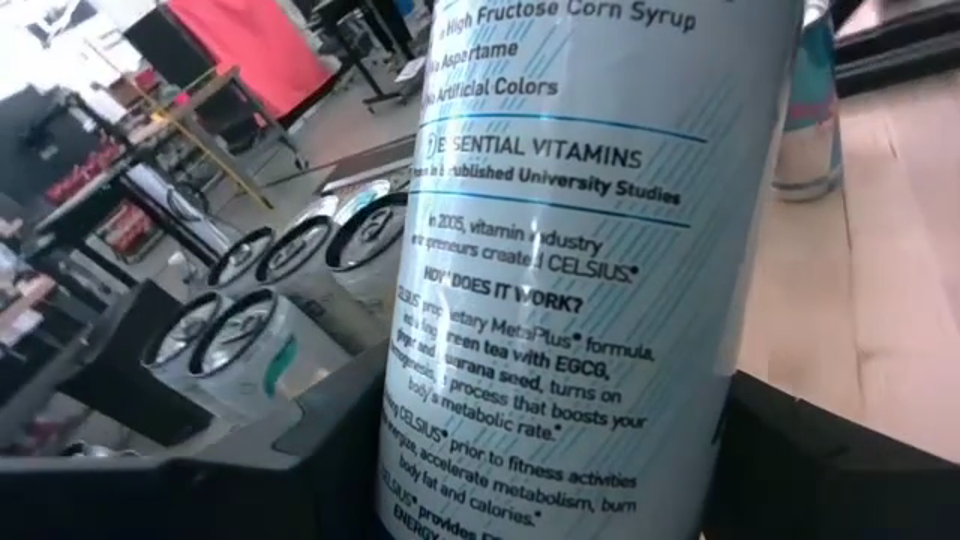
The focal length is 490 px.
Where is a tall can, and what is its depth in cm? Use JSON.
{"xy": [605, 104], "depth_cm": 5.9}
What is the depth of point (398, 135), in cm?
362.8
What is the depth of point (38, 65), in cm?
371.0
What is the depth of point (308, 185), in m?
3.865
